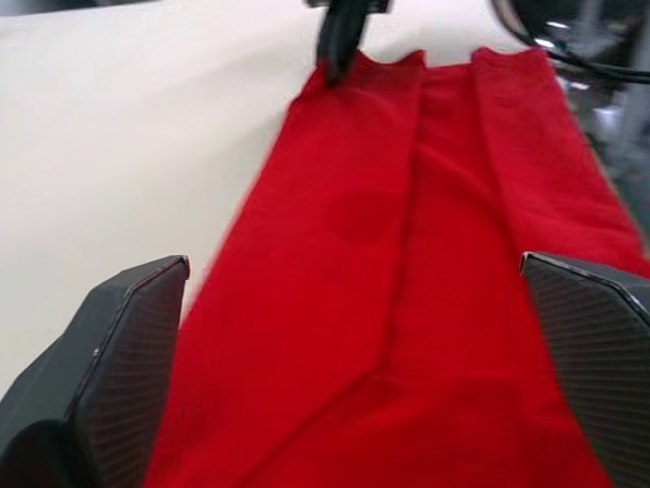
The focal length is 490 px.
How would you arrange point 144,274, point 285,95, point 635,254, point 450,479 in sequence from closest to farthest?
point 144,274, point 450,479, point 635,254, point 285,95

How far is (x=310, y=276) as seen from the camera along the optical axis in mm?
229

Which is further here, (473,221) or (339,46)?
(339,46)

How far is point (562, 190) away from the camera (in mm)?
259

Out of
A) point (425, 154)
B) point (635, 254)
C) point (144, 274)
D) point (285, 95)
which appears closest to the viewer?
point (144, 274)

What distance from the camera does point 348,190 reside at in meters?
0.28

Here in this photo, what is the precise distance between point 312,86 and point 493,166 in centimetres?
17.6

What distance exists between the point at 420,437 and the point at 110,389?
126mm

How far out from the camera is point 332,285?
22.5 cm

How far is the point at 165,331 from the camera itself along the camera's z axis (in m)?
0.09

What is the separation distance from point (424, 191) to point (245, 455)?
0.561ft

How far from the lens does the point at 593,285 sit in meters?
0.08

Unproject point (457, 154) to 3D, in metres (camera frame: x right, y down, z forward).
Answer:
(0.080, -0.055, 0.299)

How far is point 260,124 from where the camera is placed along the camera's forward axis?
0.38 m

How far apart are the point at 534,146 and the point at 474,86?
3.69 inches

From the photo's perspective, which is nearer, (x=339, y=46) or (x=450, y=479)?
(x=450, y=479)

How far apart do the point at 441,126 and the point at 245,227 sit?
155 millimetres

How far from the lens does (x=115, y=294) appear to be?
2.86 inches

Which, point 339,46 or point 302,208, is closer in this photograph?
point 302,208

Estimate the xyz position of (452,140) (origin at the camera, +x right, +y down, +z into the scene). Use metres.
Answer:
(0.081, -0.066, 0.313)

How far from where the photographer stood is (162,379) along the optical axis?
0.274 feet

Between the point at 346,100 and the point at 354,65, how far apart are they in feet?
0.22

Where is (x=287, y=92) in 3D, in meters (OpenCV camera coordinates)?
(-0.033, -0.133, 0.424)
